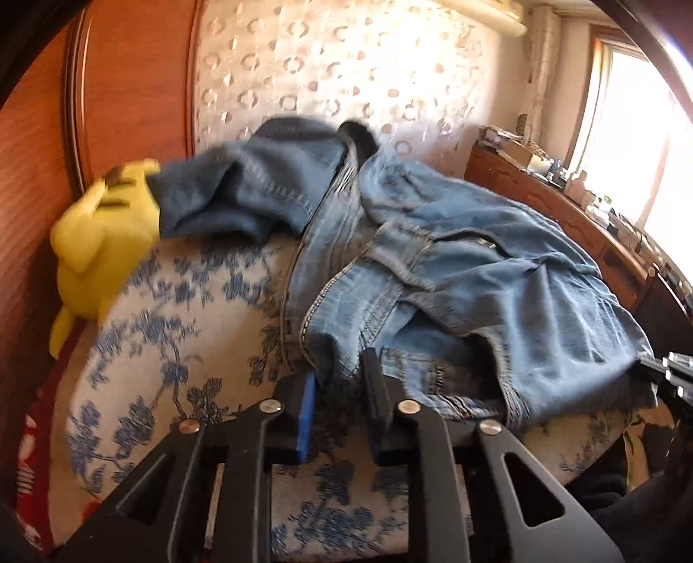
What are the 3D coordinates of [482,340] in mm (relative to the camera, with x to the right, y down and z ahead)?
(80, 28, 133)

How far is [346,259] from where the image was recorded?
0.610 feet

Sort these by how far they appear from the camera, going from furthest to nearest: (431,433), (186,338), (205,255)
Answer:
(205,255) → (186,338) → (431,433)

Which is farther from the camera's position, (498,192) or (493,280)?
(498,192)

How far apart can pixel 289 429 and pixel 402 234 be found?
0.547ft

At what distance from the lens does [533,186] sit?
127.8 centimetres

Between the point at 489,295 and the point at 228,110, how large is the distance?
2.085 m

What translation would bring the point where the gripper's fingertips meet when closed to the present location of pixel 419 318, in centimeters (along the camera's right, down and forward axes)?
(4.8, -1.8, 2.3)

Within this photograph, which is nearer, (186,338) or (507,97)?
(186,338)

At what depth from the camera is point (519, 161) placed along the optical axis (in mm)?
1378

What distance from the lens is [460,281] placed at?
0.546 feet

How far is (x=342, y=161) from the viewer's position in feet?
0.827

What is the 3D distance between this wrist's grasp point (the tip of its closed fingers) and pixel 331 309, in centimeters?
2.6

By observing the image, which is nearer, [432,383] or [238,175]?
[432,383]

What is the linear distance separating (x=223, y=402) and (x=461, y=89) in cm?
232.2

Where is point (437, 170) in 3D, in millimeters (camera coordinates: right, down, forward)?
(792, -978, 1922)

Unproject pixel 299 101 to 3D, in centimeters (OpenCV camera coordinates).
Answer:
(-28.4, -134.0, 153.3)

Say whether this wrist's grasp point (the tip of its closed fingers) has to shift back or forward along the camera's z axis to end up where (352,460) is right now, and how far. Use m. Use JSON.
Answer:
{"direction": "back", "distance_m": 0.022}

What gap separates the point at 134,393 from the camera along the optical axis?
0.338 ft

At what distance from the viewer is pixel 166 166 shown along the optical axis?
0.495ft

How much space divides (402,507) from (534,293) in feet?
0.550

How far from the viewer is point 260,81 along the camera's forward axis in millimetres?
1383

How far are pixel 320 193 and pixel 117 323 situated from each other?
0.193 m

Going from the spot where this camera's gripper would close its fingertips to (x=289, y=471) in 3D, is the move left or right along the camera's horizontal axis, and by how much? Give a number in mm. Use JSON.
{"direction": "left", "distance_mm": 23}

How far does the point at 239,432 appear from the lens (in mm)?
63

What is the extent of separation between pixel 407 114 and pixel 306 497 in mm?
2158

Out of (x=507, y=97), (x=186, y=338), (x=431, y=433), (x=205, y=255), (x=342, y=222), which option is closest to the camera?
(x=431, y=433)
